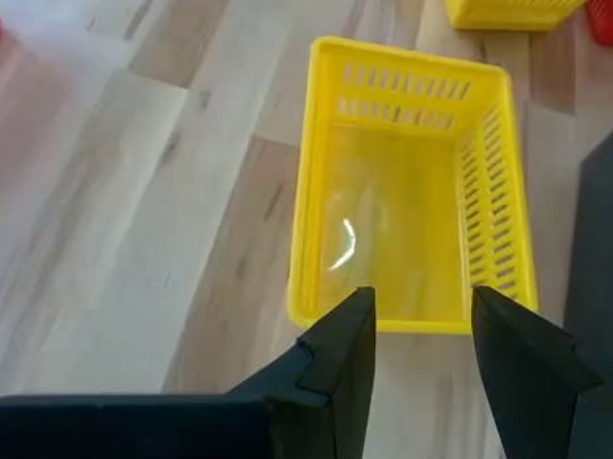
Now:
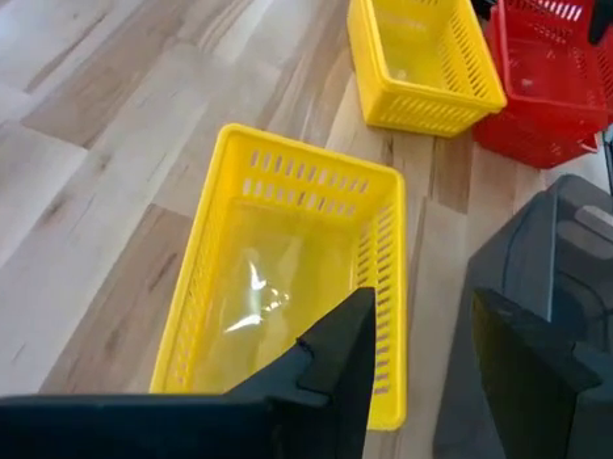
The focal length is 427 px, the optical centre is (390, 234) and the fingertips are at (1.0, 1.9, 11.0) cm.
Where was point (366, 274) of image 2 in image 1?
[475, 185]
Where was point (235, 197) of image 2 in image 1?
[333, 119]
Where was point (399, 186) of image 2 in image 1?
[505, 86]
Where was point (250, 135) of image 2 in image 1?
[342, 47]
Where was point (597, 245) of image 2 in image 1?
out of view
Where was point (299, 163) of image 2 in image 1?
[394, 72]
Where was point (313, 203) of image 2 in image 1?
[410, 118]
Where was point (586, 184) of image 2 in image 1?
out of view
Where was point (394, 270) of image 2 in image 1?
[509, 175]
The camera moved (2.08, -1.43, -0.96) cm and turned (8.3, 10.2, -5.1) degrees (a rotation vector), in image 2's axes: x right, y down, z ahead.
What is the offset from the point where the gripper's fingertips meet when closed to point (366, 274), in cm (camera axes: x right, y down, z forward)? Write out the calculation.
Same point in image 1: (475, 185)
Lens distortion: small
Corrected for the turn = (475, 185) rotated by (-8.3, -10.2, 5.1) degrees = (399, 252)
Shift in x = 399 − 366 = 33 px
Pixels from centre = 399 − 390 = 9 px
Depth = (focal length × move right − pixels from centre × move ahead) ÷ shift = (427 × 2.08 − 9 × (-0.96)) ÷ 33 = (888.16 − (-8.64)) ÷ 33 = 896.8 ÷ 33 = 27.2 cm
Right of the camera = (x − centre x) × depth ÷ focal length = (366 − 390) × 27.2 ÷ 427 = -1.5 cm
Down from the camera = (y − centre y) × depth ÷ focal length = (274 − 234) × 27.2 ÷ 427 = 2.5 cm
From the fingertips = (right, down, depth) − fingertips = (-1.5, 2.5, 27.2) − (1.0, 1.9, 11.0) = (-2.5, 0.6, 16.2) cm
Would the fingertips close on that exact spot? no
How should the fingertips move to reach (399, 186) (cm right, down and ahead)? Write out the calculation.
Same point in image 1: (505, 86)
Lens distortion: small
Corrected for the turn = (505, 86) rotated by (-8.3, -10.2, 5.1) degrees = (433, 163)
Shift in x = 433 − 399 = 34 px
Pixels from centre = 433 − 390 = 43 px
Depth = (focal length × move right − pixels from centre × move ahead) ÷ shift = (427 × 2.08 − 43 × (-0.96)) ÷ 34 = (888.16 − (-41.28)) ÷ 34 = 929.44 ÷ 34 = 27.3 cm
Right of the camera = (x − centre x) × depth ÷ focal length = (399 − 390) × 27.3 ÷ 427 = 0.6 cm
Down from the camera = (y − centre y) × depth ÷ focal length = (186 − 234) × 27.3 ÷ 427 = -3.1 cm
From the fingertips = (right, down, depth) − fingertips = (0.6, -3.1, 27.3) − (1.0, 1.9, 11.0) = (-0.4, -5.0, 16.3) cm
Would the fingertips close on that exact spot? no
